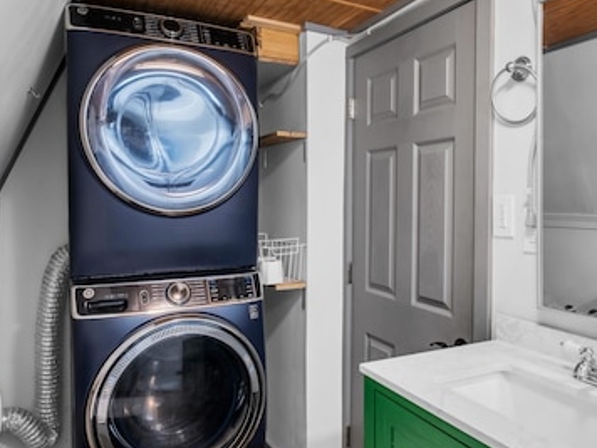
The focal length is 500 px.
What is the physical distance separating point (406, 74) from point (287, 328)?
1392mm

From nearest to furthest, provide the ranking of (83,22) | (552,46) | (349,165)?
(552,46), (83,22), (349,165)

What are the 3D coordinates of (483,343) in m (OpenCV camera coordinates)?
(0.62, 0.39, 1.69)

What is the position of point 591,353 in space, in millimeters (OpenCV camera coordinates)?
(799, 349, 1362)

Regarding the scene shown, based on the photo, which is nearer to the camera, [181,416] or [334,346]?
[181,416]

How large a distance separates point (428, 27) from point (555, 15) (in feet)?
1.82

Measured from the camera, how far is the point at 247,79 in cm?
213

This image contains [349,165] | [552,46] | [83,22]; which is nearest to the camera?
[552,46]

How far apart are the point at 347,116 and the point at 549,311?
1.32 meters

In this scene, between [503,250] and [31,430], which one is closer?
[503,250]

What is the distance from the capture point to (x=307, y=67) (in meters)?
2.38

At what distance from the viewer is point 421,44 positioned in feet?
6.53

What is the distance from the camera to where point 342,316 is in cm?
254

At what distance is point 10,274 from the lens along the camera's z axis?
2.57 m

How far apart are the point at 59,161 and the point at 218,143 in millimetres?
1023

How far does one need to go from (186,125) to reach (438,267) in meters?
1.15

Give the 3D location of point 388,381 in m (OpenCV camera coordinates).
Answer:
(0.25, 0.42, 1.39)

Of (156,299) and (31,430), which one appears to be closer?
(156,299)

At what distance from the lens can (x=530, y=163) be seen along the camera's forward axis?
1581mm

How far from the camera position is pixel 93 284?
1.94 meters

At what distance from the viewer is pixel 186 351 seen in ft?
6.76

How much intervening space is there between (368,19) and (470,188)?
1.03m

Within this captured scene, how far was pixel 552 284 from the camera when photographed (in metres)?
1.55
